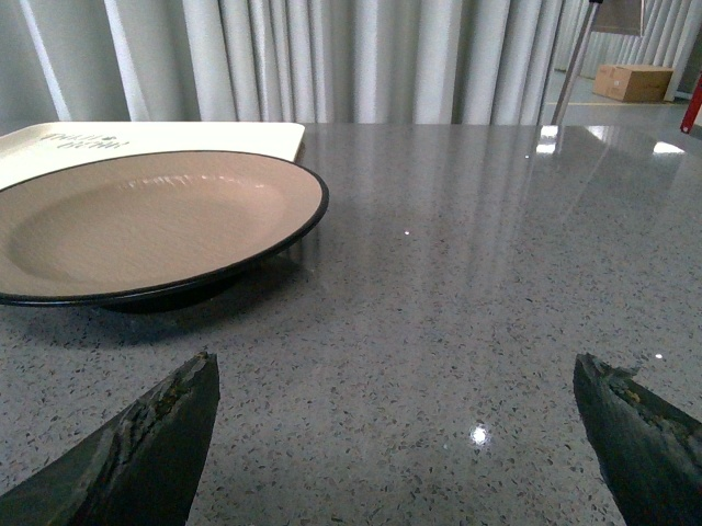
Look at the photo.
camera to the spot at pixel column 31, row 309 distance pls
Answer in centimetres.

around 25.8cm

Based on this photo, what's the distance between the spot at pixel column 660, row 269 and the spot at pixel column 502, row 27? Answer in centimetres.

around 47.7cm

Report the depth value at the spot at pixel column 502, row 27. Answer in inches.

around 24.7in

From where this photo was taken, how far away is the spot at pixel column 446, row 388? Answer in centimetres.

around 20.6cm

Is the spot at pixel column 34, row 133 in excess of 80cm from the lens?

no

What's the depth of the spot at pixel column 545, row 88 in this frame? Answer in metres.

around 0.672m

